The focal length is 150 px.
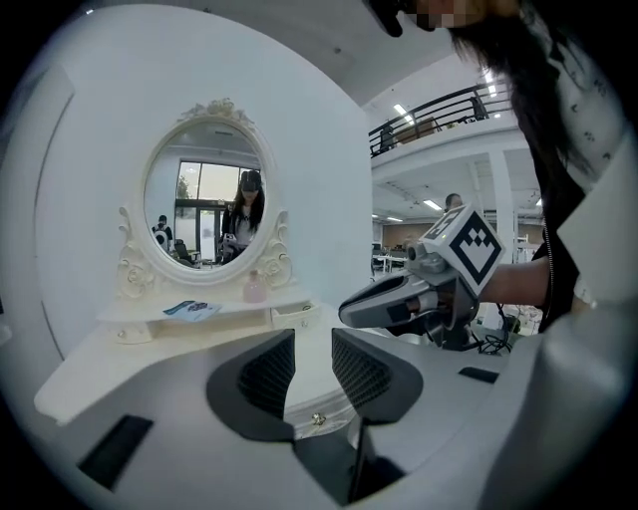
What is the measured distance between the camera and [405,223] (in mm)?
4468

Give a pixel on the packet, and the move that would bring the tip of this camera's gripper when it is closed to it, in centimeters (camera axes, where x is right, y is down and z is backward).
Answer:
(191, 310), offset (-37.0, 10.8, -23.5)

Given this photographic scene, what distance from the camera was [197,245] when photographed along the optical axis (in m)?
0.458

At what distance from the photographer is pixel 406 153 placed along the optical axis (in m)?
2.212

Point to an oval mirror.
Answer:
[204, 204]

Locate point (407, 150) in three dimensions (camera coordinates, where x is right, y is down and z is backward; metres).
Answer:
(1.637, -1.900, -2.177)

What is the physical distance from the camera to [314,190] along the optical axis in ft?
2.246

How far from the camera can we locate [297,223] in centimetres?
65.4

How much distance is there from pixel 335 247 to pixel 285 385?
72.4cm

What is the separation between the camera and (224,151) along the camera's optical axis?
0.457m

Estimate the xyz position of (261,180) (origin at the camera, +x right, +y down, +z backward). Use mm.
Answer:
(-221, -294, -540)

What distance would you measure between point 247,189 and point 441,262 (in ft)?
2.024

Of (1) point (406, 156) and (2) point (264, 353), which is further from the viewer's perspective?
(1) point (406, 156)

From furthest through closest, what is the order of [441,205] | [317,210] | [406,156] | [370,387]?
[441,205] → [406,156] → [317,210] → [370,387]

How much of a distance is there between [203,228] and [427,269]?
633 mm

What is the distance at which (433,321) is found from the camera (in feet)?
0.451

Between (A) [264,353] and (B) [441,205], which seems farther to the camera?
(B) [441,205]

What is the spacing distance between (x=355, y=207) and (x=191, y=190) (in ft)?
2.629

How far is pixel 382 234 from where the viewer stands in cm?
475.7
